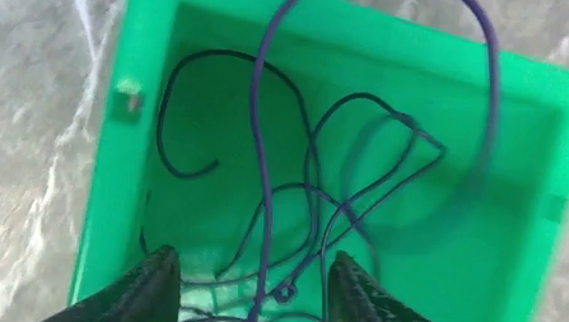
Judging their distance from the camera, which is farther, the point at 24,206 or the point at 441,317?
the point at 24,206

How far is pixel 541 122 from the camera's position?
145 mm

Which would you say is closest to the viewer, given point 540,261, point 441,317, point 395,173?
point 540,261

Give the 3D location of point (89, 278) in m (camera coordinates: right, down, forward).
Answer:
(-0.044, 0.026, 0.121)

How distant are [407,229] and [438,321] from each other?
5.0 centimetres

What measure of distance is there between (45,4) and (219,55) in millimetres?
60

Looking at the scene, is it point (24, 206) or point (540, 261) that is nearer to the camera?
point (540, 261)

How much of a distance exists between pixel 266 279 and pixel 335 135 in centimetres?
6.1

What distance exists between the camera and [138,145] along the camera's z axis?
0.395 feet

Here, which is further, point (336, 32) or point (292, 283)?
point (292, 283)

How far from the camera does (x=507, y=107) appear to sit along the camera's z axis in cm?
14.4

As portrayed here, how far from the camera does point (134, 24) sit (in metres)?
0.12

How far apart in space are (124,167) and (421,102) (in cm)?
12.5

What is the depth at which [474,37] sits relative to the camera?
221 mm

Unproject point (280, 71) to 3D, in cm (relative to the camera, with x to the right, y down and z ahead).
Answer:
(-0.1, -3.2, 19.9)

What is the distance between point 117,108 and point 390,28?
0.212ft

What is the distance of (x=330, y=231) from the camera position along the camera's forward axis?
0.697 feet

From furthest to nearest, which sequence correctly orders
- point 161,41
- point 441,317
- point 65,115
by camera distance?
point 65,115 > point 441,317 > point 161,41

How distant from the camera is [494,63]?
0.442 ft

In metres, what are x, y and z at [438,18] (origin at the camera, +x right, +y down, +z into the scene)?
(0.060, -0.055, 0.217)

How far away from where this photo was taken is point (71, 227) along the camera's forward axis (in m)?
0.20

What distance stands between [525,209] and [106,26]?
14.6cm

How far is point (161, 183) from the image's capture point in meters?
0.20
